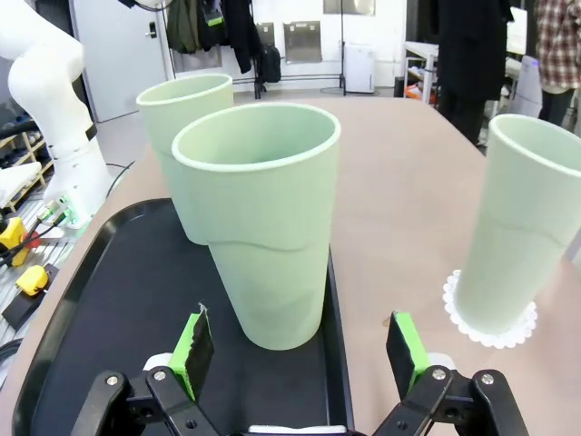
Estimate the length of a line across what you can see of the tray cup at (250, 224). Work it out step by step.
True size: about 7.4 cm
Opposite edges: (194, 220), (330, 230)
Size in pixels = sqrt((330 - 194)^2 + (230 - 220)^2) = 136 px
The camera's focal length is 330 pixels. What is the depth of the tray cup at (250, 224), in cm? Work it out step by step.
Depth = focal length * true size / size in pixels = 330 * 7.4 / 136 = 18.0 cm
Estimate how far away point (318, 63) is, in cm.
358.5
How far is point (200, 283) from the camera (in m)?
0.29
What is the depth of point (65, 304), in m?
0.27
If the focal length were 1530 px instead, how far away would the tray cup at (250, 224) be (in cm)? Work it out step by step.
Depth = focal length * true size / size in pixels = 1530 * 7.4 / 136 = 83.2 cm
